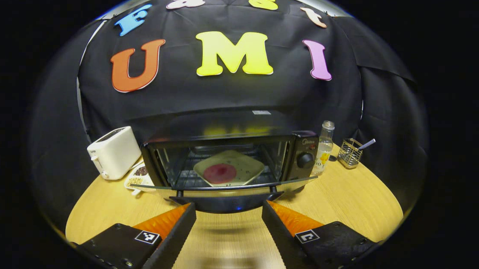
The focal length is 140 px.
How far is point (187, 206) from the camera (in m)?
0.134
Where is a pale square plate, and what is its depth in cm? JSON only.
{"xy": [249, 166], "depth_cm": 33.1}
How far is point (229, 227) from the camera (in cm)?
23.6
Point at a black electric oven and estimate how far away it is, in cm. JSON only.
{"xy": [300, 151], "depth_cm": 21.5}
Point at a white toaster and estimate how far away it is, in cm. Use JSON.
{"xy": [114, 152], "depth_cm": 32.6}
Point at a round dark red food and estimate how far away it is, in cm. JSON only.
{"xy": [219, 173], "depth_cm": 31.4}
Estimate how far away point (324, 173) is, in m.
0.354
